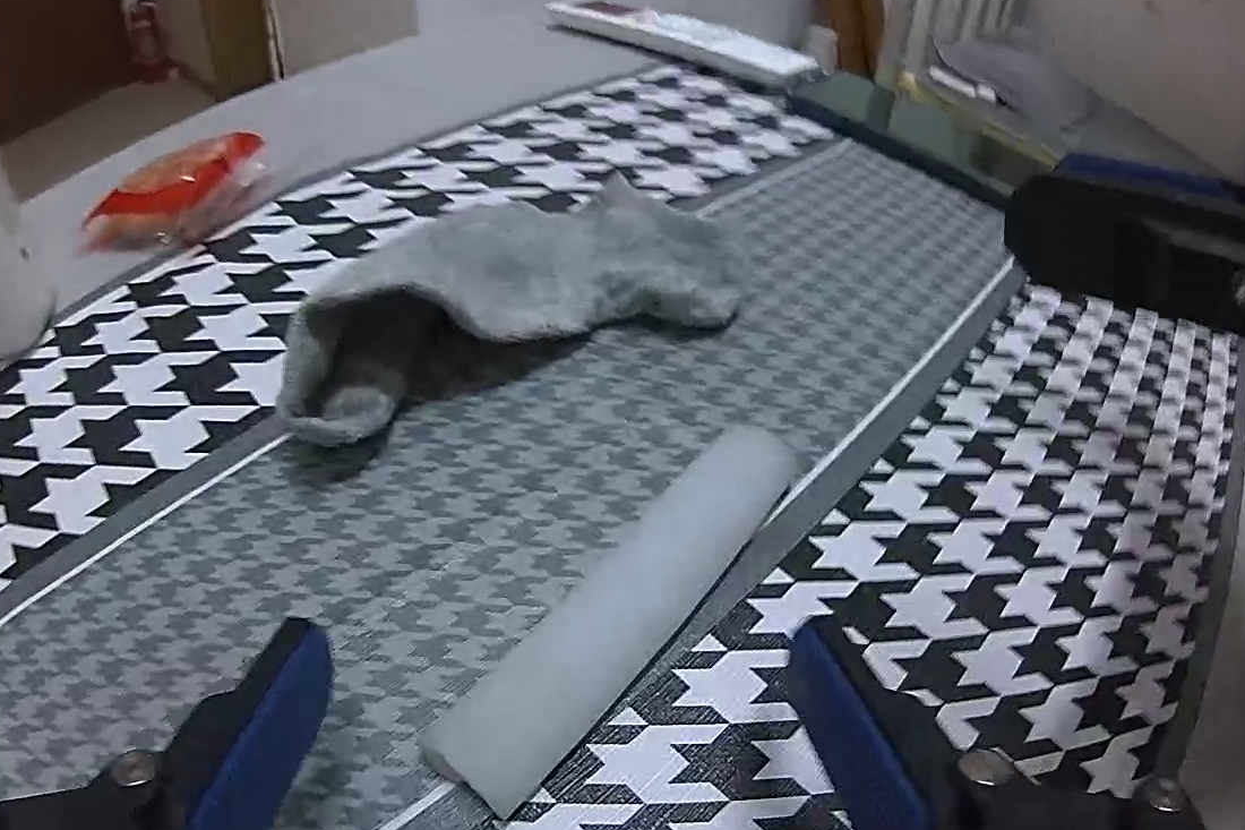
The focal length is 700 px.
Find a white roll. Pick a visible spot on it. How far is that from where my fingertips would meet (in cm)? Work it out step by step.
Where the fingertips would meet: pixel (556, 617), depth ~ 13.1 cm
White roll: pixel (524, 718), depth ~ 12.3 cm
Ahead = object depth - fingertip depth = 12.3 - 13.1 = -0.8 cm
Right of the fingertips ~ -0.6 cm
Down from the fingertips ~ 1.8 cm
Straight-line distance = sqrt(ahead**2 + right**2 + down**2) = sqrt((-0.8)**2 + (-0.6)**2 + 1.8**2) = 2.1 cm
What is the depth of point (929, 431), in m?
0.183
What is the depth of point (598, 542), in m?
0.160
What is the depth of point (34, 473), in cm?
17.3
